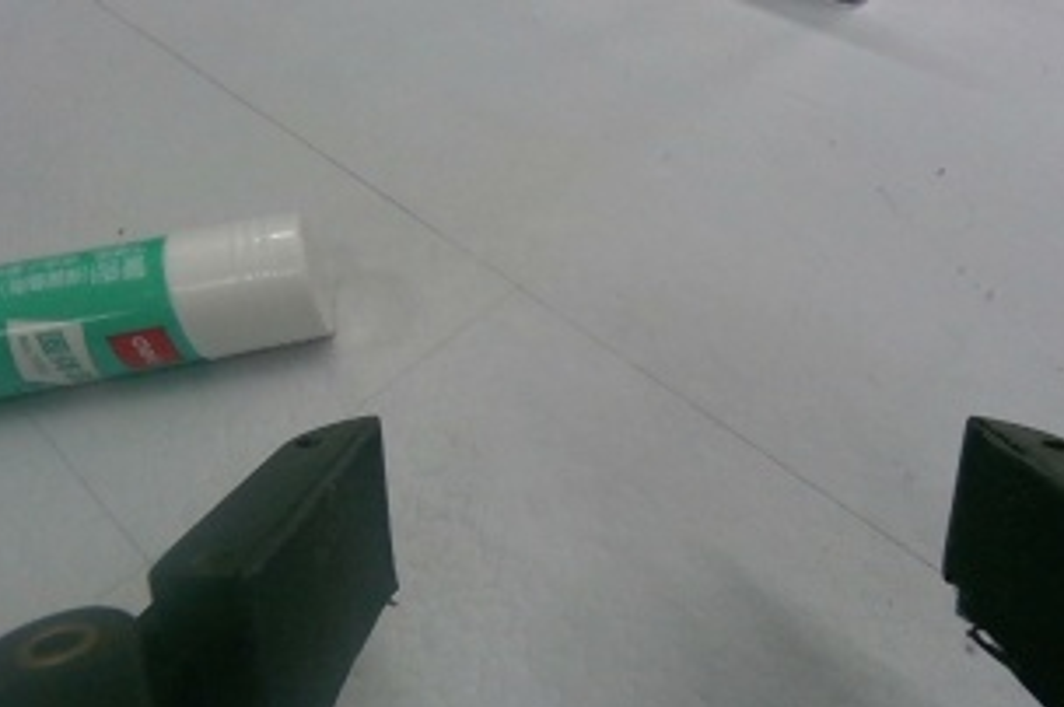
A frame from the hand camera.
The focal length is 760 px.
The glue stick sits 0.14 metres from the camera.
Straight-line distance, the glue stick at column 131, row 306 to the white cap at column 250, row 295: 0.02 metres.
